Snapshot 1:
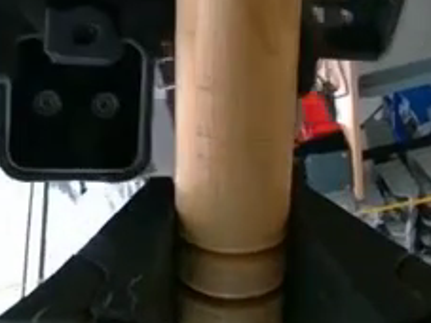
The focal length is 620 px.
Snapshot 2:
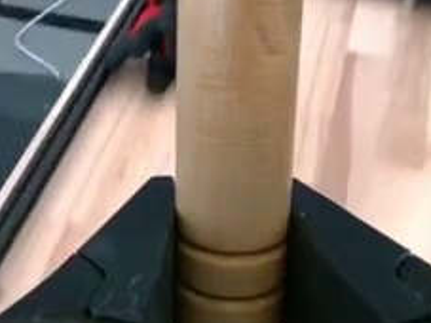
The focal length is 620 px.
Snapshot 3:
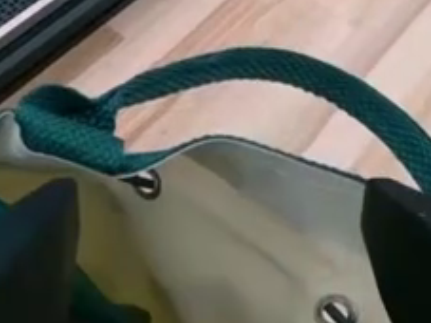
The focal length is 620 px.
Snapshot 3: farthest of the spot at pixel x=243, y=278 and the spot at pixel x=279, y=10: spot at pixel x=279, y=10
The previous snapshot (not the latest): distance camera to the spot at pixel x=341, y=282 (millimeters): 73
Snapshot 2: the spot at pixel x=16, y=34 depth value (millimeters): 2041
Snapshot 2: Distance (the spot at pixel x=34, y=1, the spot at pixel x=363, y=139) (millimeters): 1824
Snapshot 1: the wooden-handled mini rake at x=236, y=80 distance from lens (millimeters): 80
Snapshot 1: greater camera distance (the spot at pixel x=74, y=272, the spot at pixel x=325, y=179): spot at pixel x=325, y=179
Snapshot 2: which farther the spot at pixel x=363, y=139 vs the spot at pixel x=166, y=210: spot at pixel x=363, y=139
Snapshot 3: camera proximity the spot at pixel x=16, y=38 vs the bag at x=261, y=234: bag at x=261, y=234
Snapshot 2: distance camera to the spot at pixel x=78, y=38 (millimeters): 2020
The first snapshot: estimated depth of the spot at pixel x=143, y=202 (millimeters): 94
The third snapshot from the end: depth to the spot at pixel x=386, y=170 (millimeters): 2975
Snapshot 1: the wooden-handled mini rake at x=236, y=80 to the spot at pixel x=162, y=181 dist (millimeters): 29
